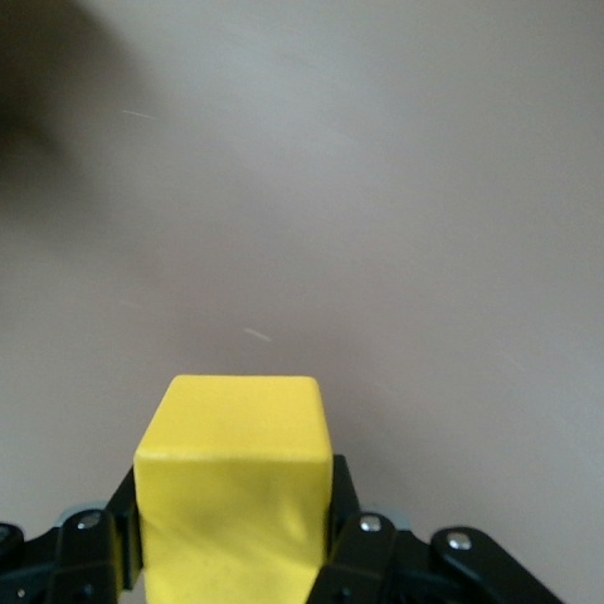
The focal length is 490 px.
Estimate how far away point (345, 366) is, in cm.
37.1
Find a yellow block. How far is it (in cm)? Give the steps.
Location: (233, 458)
Edges: (137, 490), (330, 490)
Size in pixels = 330 − 137 = 193 px
Physical size ≈ 5.0 cm
Distance from the camera = focal length × physical size / size in pixels = 490 × 5.0 / 193 = 12.7 cm
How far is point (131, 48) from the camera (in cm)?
35.4
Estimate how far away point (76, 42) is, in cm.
35.7
